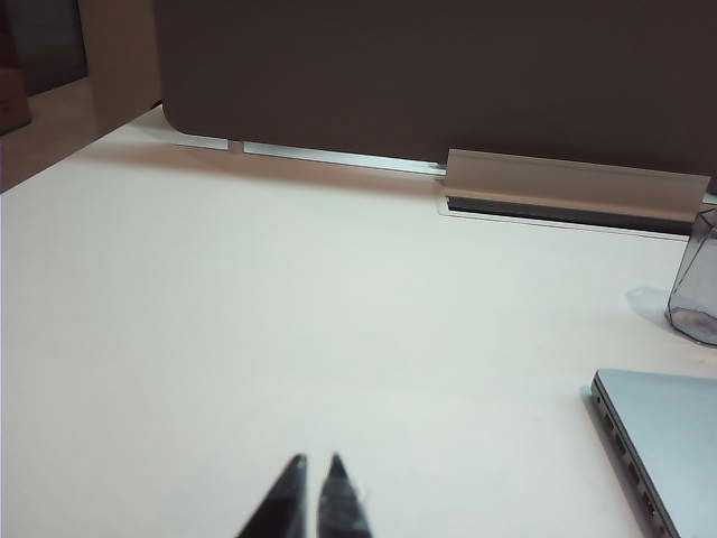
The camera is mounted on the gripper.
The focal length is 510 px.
nearer item, the spot at <255, 451> vs the smooth pale table seen at <280, 324>: spot at <255, 451>
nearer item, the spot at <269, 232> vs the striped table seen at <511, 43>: no striped table in this image
